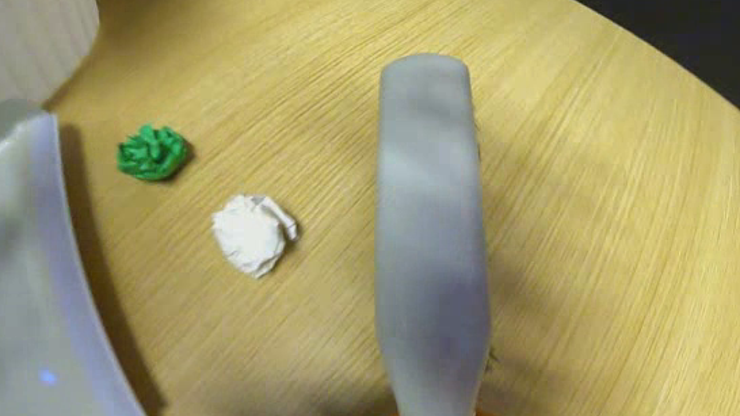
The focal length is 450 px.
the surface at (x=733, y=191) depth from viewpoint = 0.199 m
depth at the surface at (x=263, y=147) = 0.204 m
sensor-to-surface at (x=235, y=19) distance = 0.258 m
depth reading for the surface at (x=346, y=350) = 0.161 m
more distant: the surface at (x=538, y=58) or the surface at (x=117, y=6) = the surface at (x=117, y=6)
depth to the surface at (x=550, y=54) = 0.245 m
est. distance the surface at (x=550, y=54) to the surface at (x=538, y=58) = 0.012 m
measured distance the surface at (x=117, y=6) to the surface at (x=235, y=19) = 0.131 m
